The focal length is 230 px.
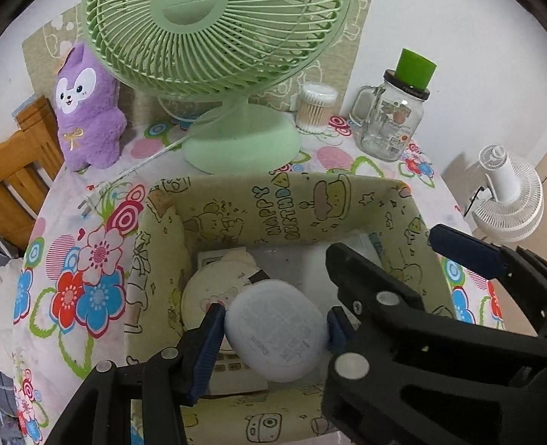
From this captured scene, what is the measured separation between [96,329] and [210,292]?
13.8cm

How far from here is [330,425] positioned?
0.071m

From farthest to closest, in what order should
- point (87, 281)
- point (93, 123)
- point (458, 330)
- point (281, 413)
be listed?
point (93, 123) → point (87, 281) → point (281, 413) → point (458, 330)

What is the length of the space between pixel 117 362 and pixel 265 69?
11.18 inches

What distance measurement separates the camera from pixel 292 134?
328 millimetres

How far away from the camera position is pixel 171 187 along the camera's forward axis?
144mm

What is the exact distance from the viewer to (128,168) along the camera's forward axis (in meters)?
0.287

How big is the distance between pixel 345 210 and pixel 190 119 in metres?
0.276

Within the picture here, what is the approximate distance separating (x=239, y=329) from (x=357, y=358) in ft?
0.216

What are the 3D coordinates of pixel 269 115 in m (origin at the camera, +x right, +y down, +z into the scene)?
(-0.006, -0.169, 0.338)

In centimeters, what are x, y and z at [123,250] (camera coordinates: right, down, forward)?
(-16.3, 2.6, 21.4)

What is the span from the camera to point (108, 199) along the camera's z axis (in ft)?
0.828

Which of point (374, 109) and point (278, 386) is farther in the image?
point (374, 109)

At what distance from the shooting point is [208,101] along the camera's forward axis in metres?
0.197

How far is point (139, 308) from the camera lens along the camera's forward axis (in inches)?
3.93

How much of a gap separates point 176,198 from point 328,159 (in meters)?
0.237

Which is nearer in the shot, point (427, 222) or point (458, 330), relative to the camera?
point (458, 330)

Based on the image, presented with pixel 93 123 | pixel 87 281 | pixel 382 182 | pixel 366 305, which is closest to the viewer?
pixel 366 305

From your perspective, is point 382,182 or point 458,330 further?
point 382,182

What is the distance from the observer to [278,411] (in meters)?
0.086

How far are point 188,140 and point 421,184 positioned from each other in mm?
365

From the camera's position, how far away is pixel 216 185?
0.493ft

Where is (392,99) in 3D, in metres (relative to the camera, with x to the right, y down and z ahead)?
(0.162, -0.175, 0.260)
